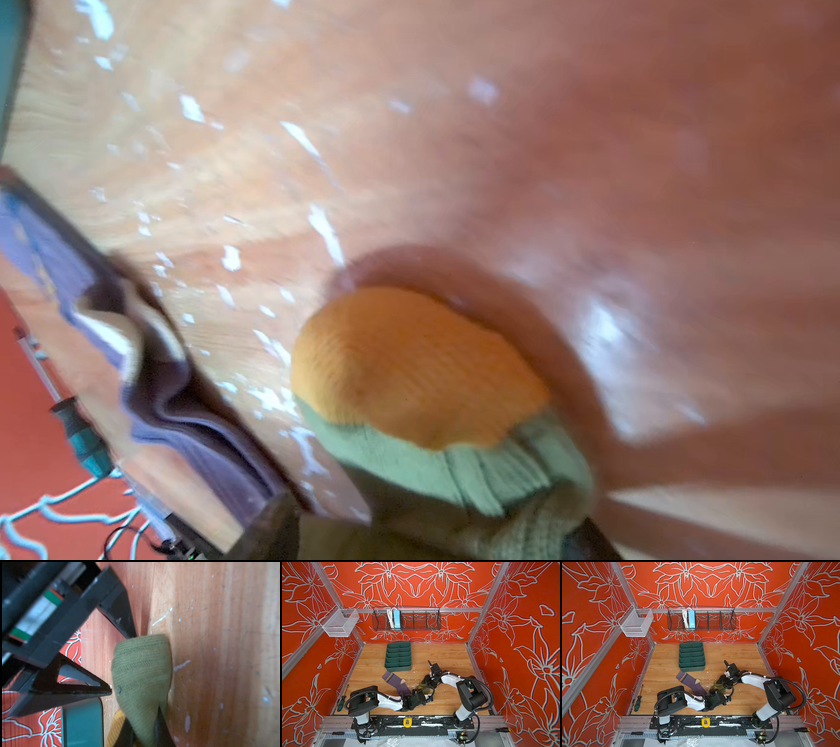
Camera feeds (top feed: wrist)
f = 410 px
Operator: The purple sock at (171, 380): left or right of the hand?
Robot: Should be left.
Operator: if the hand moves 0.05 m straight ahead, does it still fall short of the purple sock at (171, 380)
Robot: yes
